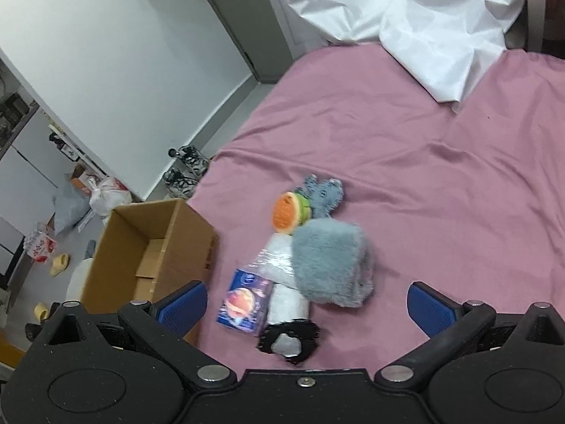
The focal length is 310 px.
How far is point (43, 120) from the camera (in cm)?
153.2
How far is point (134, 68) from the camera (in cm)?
106.5
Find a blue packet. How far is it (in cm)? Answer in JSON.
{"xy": [242, 311], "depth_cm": 31.1}
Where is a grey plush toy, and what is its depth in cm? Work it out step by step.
Location: (324, 197)
Edges: (309, 205), (336, 178)
Size in pixels = √((336 - 309)² + (205 - 178)²) = 38 px
Physical size ≈ 4.4 cm
Depth = focal length · physical size / size in pixels = 310 · 4.4 / 38 = 35.9 cm
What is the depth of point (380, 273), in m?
0.288
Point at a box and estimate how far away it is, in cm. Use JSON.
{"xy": [147, 235], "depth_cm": 44.3}
